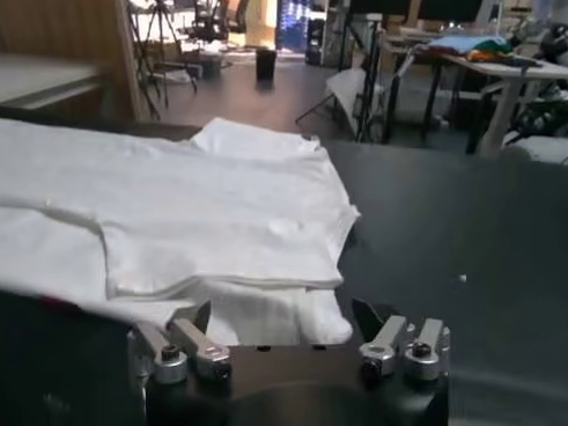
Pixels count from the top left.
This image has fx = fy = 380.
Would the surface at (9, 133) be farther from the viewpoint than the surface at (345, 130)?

No

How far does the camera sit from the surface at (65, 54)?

About 137.3 cm

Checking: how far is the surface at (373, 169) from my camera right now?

About 51.7 cm

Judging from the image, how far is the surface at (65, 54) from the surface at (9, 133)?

About 103.5 cm

